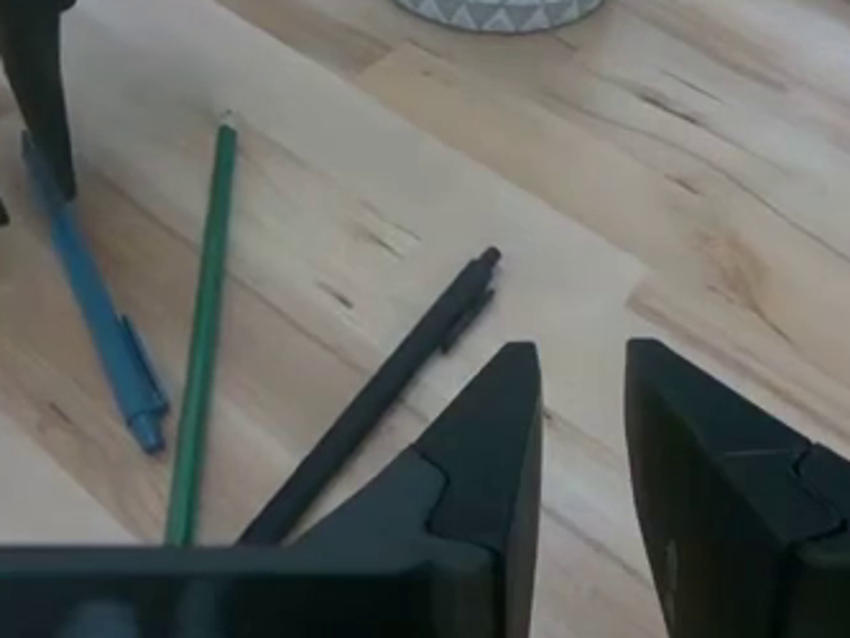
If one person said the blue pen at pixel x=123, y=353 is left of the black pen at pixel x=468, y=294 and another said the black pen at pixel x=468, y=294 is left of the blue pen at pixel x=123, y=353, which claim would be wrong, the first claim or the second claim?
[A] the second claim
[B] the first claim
[A]
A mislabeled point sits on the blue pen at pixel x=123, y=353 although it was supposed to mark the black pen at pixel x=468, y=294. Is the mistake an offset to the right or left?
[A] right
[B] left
[B]
